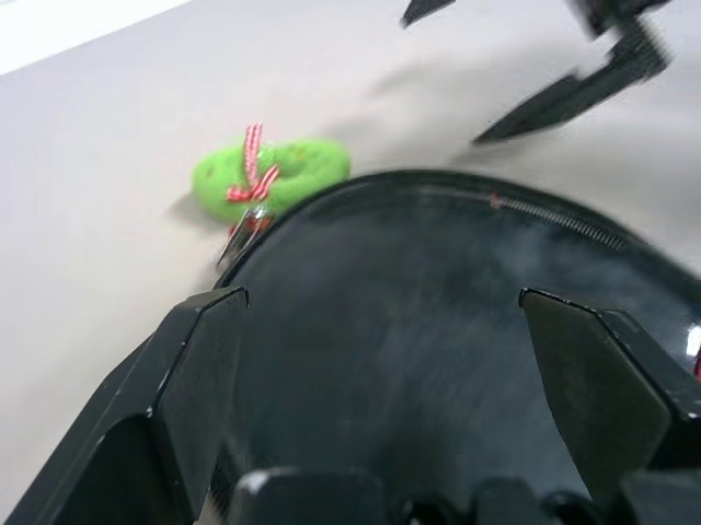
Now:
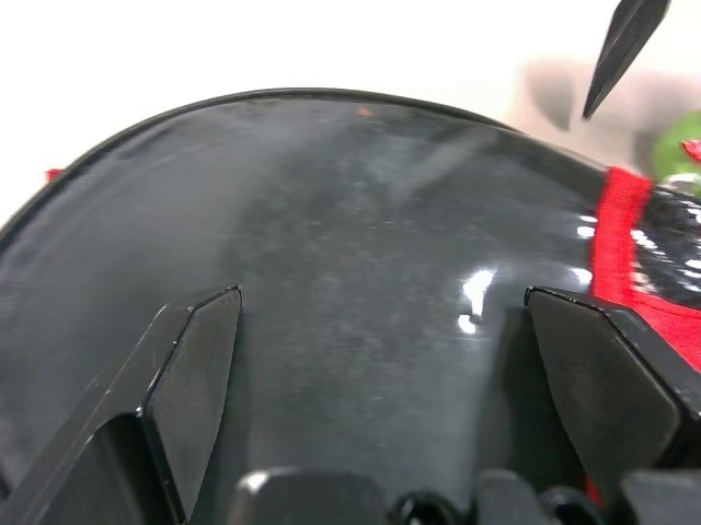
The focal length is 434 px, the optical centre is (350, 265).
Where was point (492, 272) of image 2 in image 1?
hidden
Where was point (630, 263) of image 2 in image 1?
out of view
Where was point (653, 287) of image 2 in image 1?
out of view
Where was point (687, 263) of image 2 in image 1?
out of view
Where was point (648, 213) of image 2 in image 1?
out of view
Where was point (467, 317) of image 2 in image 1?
hidden
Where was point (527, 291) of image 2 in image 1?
on the gripper
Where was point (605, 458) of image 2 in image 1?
on the gripper
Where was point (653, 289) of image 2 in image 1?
out of view
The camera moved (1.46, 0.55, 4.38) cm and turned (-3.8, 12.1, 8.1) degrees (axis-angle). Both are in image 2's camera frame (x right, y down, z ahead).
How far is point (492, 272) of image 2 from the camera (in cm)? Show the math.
Same point in image 1: hidden, so can't triangulate
Depth: about 11.5 cm
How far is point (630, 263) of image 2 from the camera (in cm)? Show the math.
Same point in image 1: out of view, so can't triangulate
Depth: about 11.5 cm
